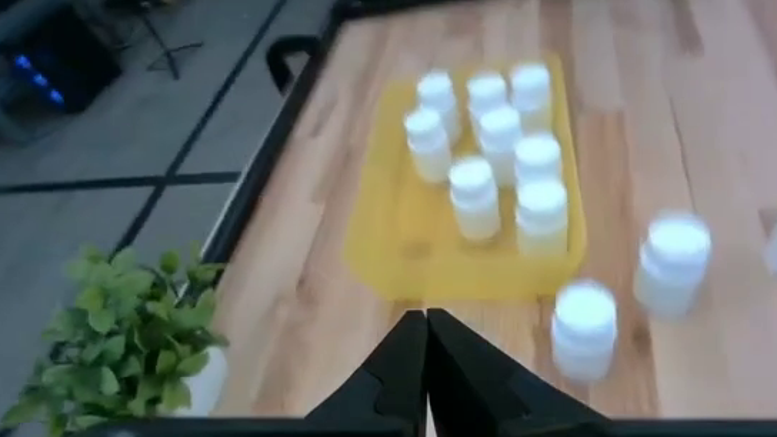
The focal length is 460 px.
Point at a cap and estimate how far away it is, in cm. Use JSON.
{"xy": [537, 150], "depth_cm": 37.4}
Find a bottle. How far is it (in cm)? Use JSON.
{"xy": [586, 330], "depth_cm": 27.7}
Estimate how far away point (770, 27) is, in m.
0.489
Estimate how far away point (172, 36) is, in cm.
336.3
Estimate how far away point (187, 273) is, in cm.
36.3
